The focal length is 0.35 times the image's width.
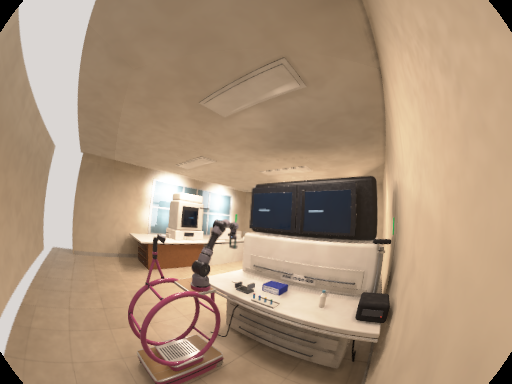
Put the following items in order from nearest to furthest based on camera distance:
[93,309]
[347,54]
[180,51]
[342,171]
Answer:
[347,54] → [180,51] → [93,309] → [342,171]

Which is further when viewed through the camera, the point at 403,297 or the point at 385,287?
the point at 385,287

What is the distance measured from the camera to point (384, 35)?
21.51 inches

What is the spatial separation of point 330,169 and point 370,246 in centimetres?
305.8

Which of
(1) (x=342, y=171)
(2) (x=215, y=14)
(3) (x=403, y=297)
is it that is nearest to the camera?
(3) (x=403, y=297)

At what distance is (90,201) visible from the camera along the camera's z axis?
3.74 metres

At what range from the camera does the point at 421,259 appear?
21.72 inches

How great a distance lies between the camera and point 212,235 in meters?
1.56

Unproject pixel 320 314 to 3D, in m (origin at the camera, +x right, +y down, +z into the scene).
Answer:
(0.569, 1.081, 1.280)

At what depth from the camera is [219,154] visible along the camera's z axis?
3887 millimetres

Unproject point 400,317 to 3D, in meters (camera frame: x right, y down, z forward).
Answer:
(0.872, 0.757, 0.658)

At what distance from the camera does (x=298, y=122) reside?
2.35 meters

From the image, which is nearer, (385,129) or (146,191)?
(385,129)

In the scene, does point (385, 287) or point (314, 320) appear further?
point (385, 287)

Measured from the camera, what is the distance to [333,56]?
113.4cm

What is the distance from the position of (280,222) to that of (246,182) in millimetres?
4610

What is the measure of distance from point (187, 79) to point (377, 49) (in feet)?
5.90

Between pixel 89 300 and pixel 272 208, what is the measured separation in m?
3.37

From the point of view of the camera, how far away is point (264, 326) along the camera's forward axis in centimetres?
172.8

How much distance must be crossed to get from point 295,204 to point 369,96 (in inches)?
61.92

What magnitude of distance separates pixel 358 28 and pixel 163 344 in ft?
10.55

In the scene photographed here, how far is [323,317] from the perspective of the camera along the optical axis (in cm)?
122.1

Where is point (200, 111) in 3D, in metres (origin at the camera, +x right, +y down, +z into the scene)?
(-0.742, -1.077, 2.191)
